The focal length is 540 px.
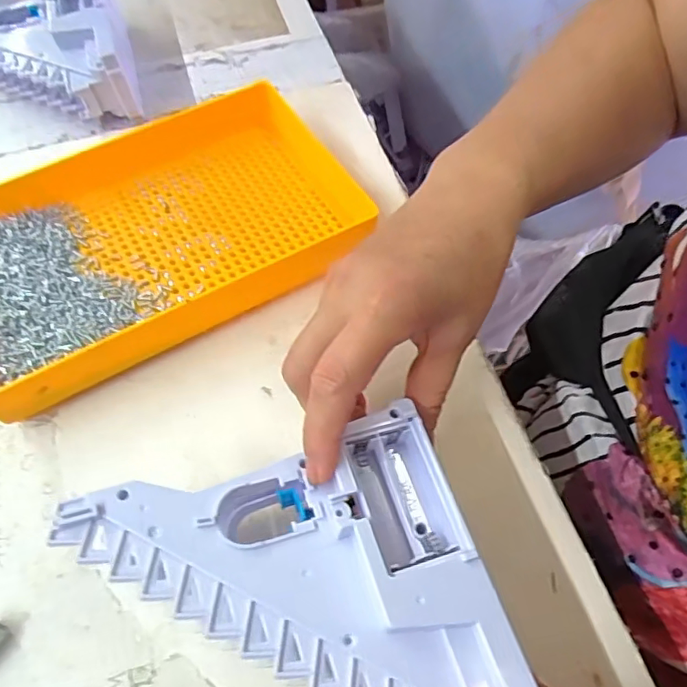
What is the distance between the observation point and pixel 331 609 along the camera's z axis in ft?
0.674

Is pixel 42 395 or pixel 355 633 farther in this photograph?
pixel 42 395

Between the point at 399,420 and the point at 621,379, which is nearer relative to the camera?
the point at 399,420

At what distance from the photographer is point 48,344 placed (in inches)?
11.71

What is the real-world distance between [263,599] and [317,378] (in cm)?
9.0

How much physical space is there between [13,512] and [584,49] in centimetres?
38.9

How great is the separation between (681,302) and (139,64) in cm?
43.8

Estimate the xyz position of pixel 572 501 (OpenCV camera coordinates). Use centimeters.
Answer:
(14.2, 9.8, 33.2)

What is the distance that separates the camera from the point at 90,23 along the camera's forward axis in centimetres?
40.7

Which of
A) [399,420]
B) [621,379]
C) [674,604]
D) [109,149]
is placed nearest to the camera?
[399,420]

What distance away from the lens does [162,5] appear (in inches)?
20.16

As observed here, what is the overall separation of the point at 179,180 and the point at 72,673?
0.975 feet

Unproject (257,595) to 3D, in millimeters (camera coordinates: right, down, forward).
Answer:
(-34, 100, 206)

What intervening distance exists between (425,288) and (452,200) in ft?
0.176

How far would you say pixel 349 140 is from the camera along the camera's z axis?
42.1cm

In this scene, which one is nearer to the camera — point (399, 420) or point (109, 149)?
point (399, 420)

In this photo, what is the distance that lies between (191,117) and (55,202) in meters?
0.107

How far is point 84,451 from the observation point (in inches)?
11.43

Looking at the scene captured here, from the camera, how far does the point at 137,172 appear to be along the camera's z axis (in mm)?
379

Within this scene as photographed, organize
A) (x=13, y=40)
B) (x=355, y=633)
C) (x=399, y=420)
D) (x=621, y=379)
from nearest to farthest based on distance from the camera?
(x=355, y=633)
(x=399, y=420)
(x=621, y=379)
(x=13, y=40)

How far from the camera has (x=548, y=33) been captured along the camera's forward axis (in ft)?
1.939

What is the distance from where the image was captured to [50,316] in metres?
0.308

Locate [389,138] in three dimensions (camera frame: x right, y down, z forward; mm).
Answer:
(86, -386, 1060)
